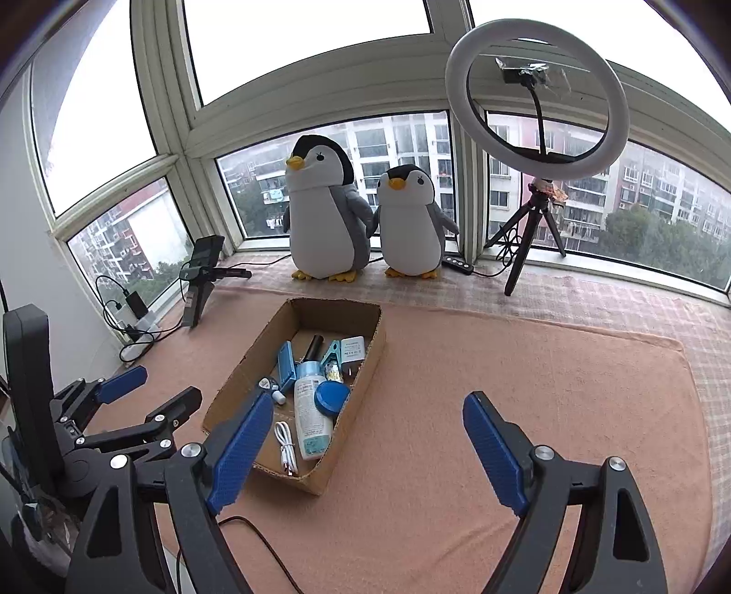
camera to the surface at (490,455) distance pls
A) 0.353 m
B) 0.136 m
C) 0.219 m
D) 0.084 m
D
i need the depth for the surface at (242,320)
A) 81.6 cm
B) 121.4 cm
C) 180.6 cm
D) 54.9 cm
D
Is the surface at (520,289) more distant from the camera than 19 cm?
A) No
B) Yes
B
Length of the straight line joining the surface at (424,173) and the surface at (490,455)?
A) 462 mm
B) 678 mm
A
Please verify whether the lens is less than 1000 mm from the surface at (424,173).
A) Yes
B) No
A
